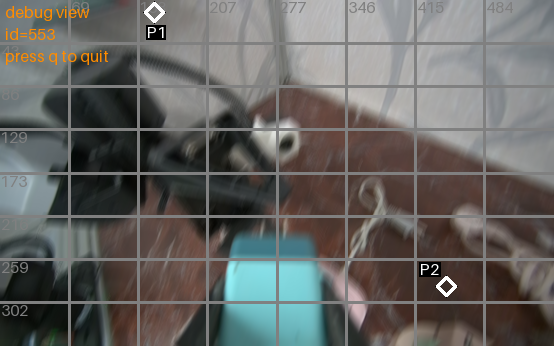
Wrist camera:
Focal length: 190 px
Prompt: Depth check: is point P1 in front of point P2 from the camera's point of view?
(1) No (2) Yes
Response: (1) No

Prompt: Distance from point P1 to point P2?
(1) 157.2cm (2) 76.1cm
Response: (2) 76.1cm

